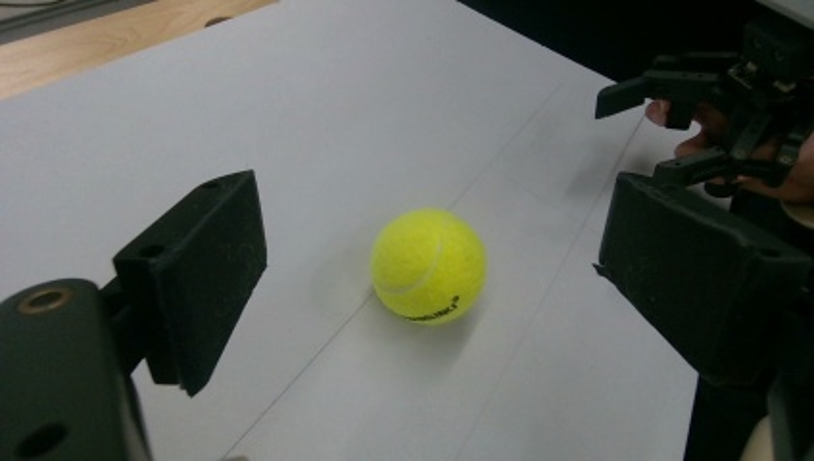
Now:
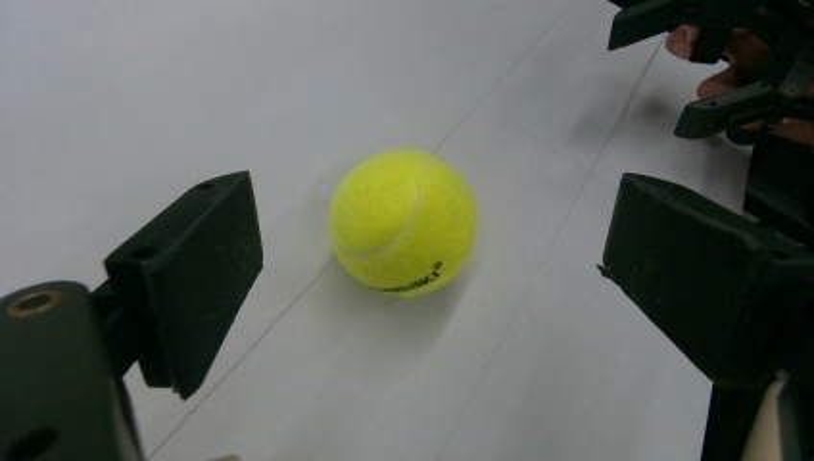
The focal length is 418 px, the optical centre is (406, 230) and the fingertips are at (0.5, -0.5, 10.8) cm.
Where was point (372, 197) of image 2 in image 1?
[405, 246]
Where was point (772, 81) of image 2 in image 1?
[725, 146]
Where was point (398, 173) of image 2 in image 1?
[424, 228]
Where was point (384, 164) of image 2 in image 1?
[414, 221]
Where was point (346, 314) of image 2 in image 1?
[381, 340]
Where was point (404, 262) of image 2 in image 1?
[430, 295]
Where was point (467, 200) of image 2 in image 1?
[478, 248]
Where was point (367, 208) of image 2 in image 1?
[401, 254]
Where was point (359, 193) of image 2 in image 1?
[395, 243]
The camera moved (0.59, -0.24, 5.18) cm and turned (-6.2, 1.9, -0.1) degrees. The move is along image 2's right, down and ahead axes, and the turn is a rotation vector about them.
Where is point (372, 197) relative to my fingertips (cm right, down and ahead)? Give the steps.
Same point in image 1: (405, 246)
Lens distortion: small
Corrected for the turn = (405, 246) rotated by (6.2, -1.9, 0.1) degrees = (391, 201)
Shift in x = 391 - 372 = 19 px
Pixels from centre = 391 - 406 = -15 px
Depth = (focal length * move right - pixels from centre * move ahead) / shift = (418 * 0.59 - (-15) * 5.18) / 19 = (246.62 - (-77.7)) / 19 = 324.32 / 19 = 17.1 cm
Right of the camera = (x - centre x) * depth / focal length = (372 - 406) * 17.1 / 418 = -1.4 cm
Down from the camera = (y - centre y) * depth / focal length = (197 - 230) * 17.1 / 418 = -1.4 cm
Offset = (right, down, depth) - fingertips = (-1.4, -1.4, 17.1) - (0.5, -0.5, 10.8) = (-1.9, -0.9, 6.3) cm
Is that point where the fingertips would close? no
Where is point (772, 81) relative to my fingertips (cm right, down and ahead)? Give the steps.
Same point in image 1: (725, 146)
Lens distortion: small
Corrected for the turn = (725, 146) rotated by (6.2, -1.9, 0.1) degrees = (712, 101)
Shift in x = 712 - 772 = -60 px
Pixels from centre = 712 - 406 = 306 px
Depth = (focal length * move right - pixels from centre * move ahead) / shift = (418 * 0.59 - 306 * 5.18) / (-60) = (246.62 - 1585.08) / (-60) = -1338.46 / (-60) = 22.3 cm
Right of the camera: about 19.7 cm
Down from the camera: about -8.0 cm
Offset = (right, down, depth) - fingertips = (19.7, -8.0, 22.3) - (0.5, -0.5, 10.8) = (19.2, -7.5, 11.5) cm
Is that point where the fingertips would close? no
